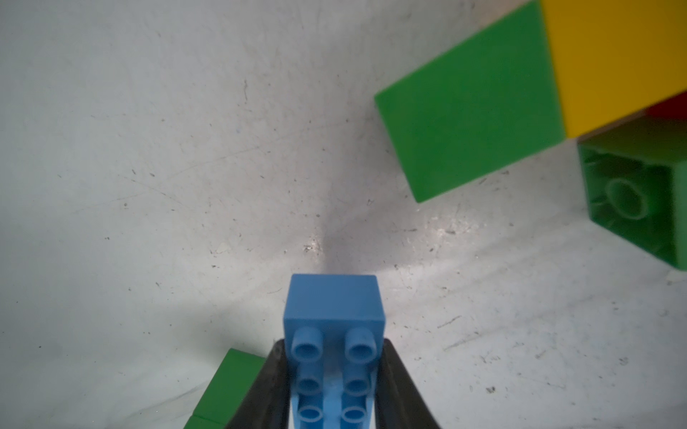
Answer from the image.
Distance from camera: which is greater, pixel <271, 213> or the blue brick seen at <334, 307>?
pixel <271, 213>

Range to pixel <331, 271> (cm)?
12.5

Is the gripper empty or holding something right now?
The gripper is holding something between its two dark fingers.

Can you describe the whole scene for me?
A gripper with dark fingers holds a blue toy brick above a pale, scuffed surface. Green and yellow blocks sit toward the upper right with a bit of red at the edge, and another green piece lies near the bottom left.

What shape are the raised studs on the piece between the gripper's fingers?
The studs are round, like short cylinders.

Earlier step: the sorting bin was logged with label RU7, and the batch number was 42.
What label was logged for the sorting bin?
The sorting bin was logged with label RU7.

